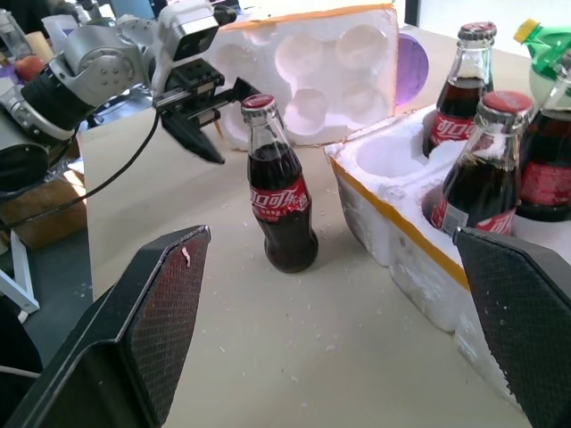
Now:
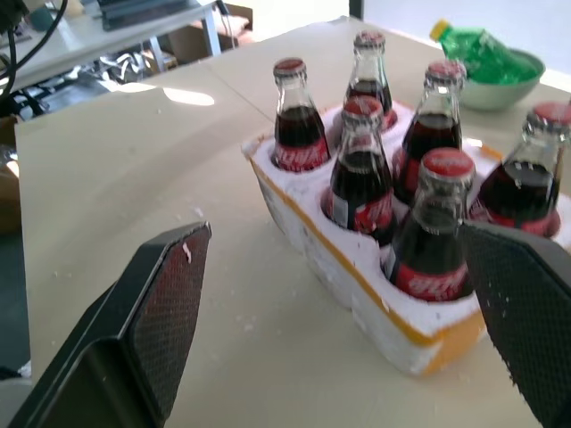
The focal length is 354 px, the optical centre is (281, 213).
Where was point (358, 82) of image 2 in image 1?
[457, 79]
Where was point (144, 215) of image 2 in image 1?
[209, 221]
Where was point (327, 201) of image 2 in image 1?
[433, 209]
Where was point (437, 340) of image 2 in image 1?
out of view
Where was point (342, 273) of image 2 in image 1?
[451, 290]
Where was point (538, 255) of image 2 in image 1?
on the gripper
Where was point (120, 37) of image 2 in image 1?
hidden
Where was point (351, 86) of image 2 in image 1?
[449, 83]
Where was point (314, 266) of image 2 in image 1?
[405, 281]
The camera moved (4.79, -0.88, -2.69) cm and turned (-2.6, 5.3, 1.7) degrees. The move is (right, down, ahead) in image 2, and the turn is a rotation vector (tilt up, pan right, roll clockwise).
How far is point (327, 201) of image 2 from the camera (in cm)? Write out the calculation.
In image 1: (433, 209)
Lens distortion: small
Without the rotation = (433, 209) rotated by (2.6, -5.3, -1.7) degrees = (395, 189)
Parallax in x = 395 - 327 = 68 px
Pixels from centre = 395 - 281 = 114 px
Depth = (focal length · move right - pixels from centre · move ahead) / parallax = (354 · 4.79 - 114 · (-2.69)) / 68 = (1695.66 - (-306.66)) / 68 = 2002.32 / 68 = 29.4 cm
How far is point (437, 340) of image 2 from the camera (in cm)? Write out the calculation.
In image 1: out of view, so can't triangulate
Estimated depth ≈ 21.2 cm
